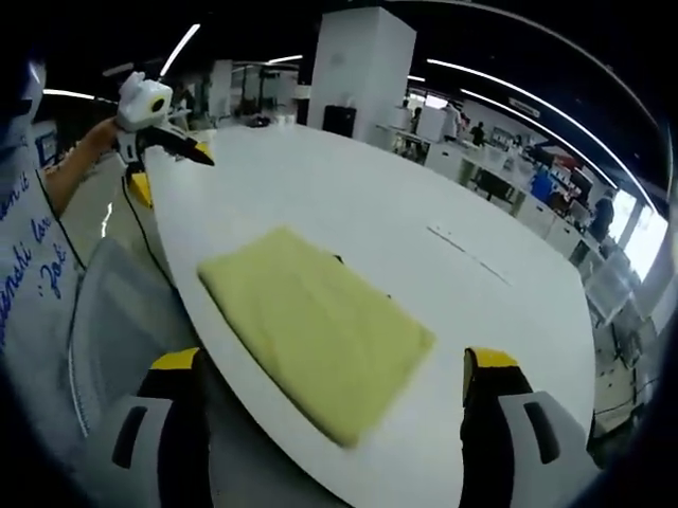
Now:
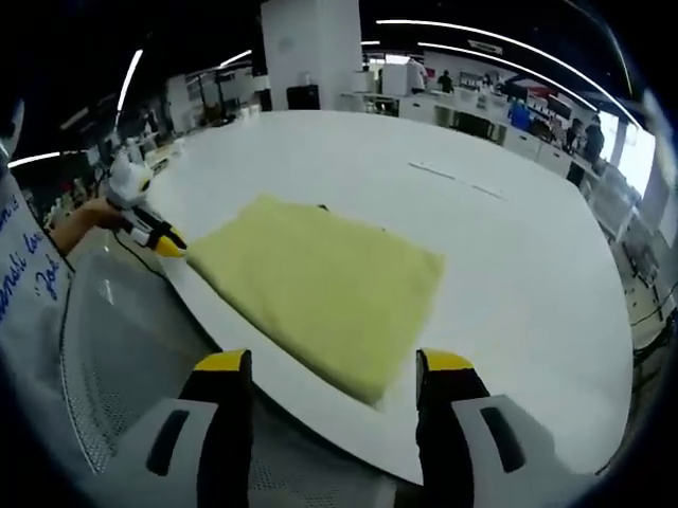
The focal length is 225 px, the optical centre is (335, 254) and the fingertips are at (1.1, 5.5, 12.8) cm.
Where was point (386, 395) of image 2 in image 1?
[358, 444]
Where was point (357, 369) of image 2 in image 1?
[338, 418]
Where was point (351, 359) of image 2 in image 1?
[332, 405]
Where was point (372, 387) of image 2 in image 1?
[347, 434]
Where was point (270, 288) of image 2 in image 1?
[274, 328]
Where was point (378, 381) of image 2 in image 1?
[353, 430]
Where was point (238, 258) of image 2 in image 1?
[249, 290]
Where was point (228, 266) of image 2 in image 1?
[237, 292]
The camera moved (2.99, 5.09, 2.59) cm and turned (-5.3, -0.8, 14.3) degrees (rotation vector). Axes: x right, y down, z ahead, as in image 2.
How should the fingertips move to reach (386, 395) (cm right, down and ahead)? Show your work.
Same point in image 1: (358, 444)
Lens distortion: too large to triangulate
Estimated depth ≈ 17.9 cm
Right of the camera ≈ 4.8 cm
Down from the camera ≈ 13.4 cm
From the fingertips = (right, down, depth) − fingertips = (4.8, 13.4, 17.9) − (1.1, 5.5, 12.8) = (3.7, 7.9, 5.1) cm
If I closed now, would that point be between the fingertips? no
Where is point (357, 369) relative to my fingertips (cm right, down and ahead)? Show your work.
Same point in image 1: (338, 418)
Lens distortion: too large to triangulate
Estimated depth ≈ 19.5 cm
Right of the camera ≈ 2.2 cm
Down from the camera ≈ 11.1 cm
From the fingertips = (right, down, depth) − fingertips = (2.2, 11.1, 19.5) − (1.1, 5.5, 12.8) = (1.1, 5.6, 6.7) cm
If I closed now, would that point be between the fingertips? no
